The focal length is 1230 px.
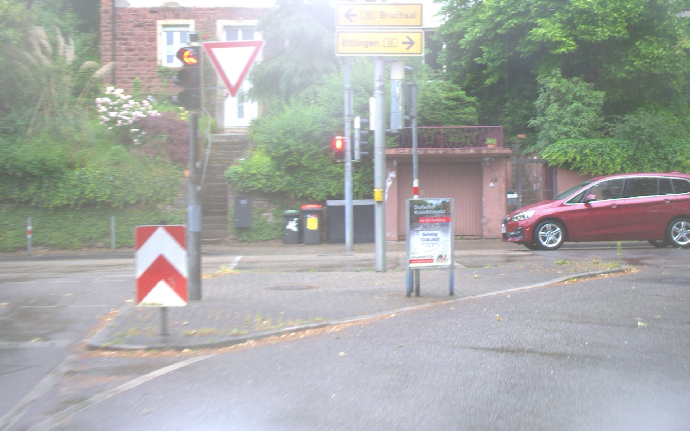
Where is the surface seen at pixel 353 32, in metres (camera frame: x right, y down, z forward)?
(0.17, -2.82, 19.58)

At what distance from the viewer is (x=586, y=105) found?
33.8 m

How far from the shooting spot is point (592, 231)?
25.4 meters

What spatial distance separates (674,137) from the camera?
33.2 m

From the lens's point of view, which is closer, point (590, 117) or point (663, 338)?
point (663, 338)

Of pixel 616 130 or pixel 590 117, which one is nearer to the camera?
pixel 590 117

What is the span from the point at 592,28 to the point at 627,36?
1.11 meters

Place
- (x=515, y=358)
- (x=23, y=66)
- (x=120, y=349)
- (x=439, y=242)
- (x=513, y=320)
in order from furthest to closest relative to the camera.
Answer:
(x=23, y=66)
(x=439, y=242)
(x=513, y=320)
(x=120, y=349)
(x=515, y=358)

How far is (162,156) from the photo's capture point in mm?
33968

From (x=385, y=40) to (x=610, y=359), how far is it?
10.1 metres

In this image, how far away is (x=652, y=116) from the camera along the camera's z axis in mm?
33493

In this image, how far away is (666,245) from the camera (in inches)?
1018

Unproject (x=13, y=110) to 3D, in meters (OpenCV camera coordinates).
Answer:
(-9.45, -2.86, 35.30)

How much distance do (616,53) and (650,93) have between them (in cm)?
185

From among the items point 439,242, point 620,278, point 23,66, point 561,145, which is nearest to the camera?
point 439,242

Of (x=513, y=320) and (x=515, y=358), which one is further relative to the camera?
(x=513, y=320)

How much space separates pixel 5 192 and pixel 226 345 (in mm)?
23004

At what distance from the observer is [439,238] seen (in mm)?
15832

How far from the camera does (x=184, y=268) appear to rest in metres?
11.6

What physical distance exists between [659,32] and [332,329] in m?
25.6

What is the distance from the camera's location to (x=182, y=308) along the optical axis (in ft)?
45.9

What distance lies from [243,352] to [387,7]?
9446 mm

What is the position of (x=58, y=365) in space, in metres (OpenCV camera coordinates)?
(-2.60, 1.40, 11.24)
